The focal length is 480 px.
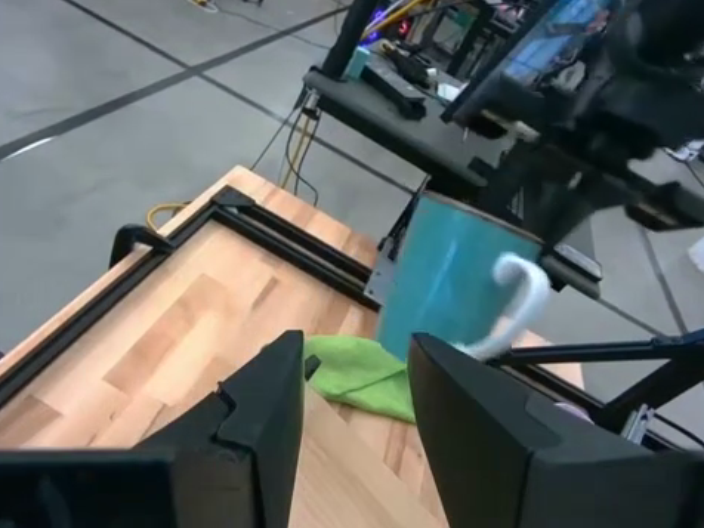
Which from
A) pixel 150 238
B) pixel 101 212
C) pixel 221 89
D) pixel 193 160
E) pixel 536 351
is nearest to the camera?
pixel 150 238

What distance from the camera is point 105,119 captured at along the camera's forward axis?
228.8cm

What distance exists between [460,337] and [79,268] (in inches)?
64.60

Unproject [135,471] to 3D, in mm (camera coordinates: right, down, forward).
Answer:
(-16, 15, 34)

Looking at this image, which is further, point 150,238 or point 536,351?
point 536,351

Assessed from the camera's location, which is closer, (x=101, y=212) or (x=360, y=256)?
(x=360, y=256)

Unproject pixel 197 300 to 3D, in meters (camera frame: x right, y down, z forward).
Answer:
(-0.214, 0.051, 0.647)

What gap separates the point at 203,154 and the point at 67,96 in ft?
2.377

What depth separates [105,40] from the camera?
283.6 cm

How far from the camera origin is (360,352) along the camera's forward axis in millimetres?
684

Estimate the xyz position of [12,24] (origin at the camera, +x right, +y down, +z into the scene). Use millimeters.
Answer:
(-1905, -1348, 2534)

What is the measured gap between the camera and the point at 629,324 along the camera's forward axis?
9.173 ft

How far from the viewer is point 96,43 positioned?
2777 millimetres

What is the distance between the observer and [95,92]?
7.932 feet

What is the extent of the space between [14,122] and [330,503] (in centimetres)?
234.7

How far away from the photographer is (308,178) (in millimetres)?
2560

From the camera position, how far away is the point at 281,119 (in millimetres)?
3063

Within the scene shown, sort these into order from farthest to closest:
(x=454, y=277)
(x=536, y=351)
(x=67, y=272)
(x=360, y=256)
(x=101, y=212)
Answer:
1. (x=101, y=212)
2. (x=67, y=272)
3. (x=360, y=256)
4. (x=536, y=351)
5. (x=454, y=277)

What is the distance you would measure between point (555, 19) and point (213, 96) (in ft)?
7.608

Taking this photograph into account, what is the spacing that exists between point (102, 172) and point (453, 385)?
226.3 cm

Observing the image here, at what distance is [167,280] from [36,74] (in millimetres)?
2363

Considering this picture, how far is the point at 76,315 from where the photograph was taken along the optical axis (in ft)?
1.757

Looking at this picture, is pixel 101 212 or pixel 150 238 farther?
pixel 101 212
